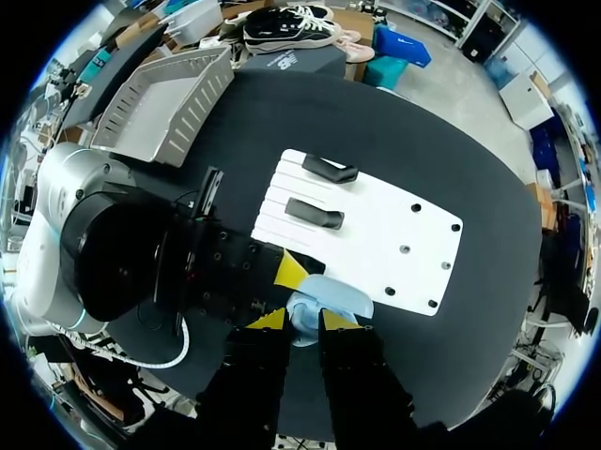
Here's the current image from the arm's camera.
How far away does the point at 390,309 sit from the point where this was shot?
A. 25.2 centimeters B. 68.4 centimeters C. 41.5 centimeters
A
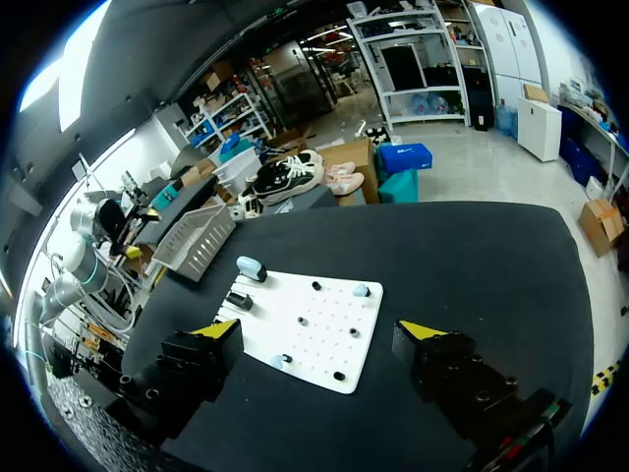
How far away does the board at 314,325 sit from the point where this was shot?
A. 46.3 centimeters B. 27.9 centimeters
B
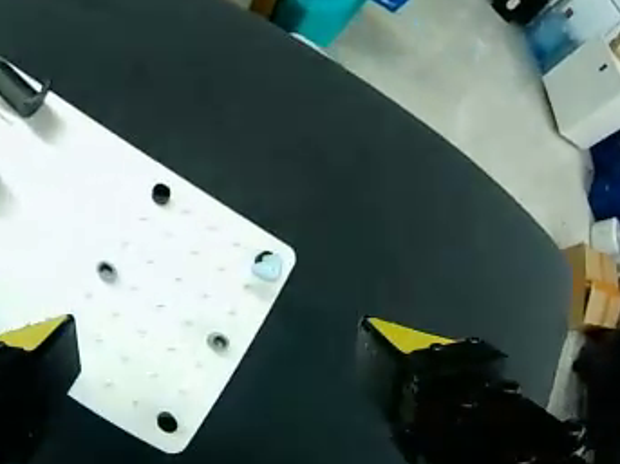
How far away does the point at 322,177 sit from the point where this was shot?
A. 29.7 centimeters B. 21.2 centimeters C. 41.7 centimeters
A
